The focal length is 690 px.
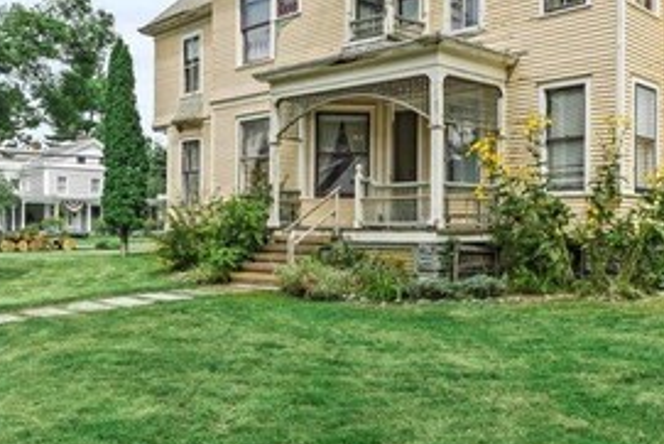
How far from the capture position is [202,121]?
65.4 feet

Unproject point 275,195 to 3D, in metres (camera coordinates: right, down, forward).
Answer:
(-1.03, -0.58, 14.16)

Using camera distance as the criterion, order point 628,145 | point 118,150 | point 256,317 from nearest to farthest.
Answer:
1. point 256,317
2. point 628,145
3. point 118,150

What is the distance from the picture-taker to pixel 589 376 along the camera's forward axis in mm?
5751

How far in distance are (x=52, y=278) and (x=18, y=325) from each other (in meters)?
6.58

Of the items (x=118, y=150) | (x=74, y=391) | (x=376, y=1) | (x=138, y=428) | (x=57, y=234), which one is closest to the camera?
(x=138, y=428)

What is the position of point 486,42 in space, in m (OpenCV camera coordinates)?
(2.98, -3.44, 12.79)

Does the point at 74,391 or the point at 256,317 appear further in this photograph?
the point at 256,317

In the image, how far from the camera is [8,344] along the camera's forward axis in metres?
8.18

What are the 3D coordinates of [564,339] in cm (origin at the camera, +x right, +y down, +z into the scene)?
(249, 124, 718)

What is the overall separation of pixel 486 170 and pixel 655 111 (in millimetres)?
3299

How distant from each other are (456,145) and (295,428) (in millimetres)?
8871

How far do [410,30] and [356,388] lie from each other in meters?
9.98

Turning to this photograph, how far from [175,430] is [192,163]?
1654cm

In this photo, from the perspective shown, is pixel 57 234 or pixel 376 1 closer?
pixel 376 1

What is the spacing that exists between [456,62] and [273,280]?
4993mm

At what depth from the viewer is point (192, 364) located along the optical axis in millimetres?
6625

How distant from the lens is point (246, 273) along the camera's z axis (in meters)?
13.5

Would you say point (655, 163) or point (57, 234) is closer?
point (655, 163)

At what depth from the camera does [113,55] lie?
75.0 ft

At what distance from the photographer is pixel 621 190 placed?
10.8m

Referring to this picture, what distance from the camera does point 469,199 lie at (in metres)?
12.3

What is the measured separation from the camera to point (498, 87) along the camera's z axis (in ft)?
40.3
